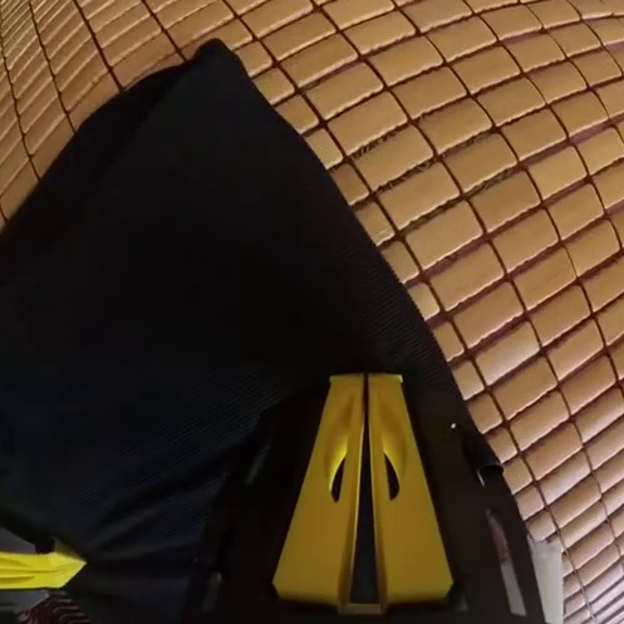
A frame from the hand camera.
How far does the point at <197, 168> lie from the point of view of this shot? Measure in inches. Around 5 inches.
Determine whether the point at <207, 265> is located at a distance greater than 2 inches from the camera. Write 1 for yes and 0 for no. 1
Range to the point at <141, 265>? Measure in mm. Around 137 millimetres.
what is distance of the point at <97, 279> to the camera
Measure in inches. Around 5 inches.
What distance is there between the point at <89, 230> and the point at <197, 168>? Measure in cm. Around 6 centimetres.
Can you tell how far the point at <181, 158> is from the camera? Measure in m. Around 0.13 metres.
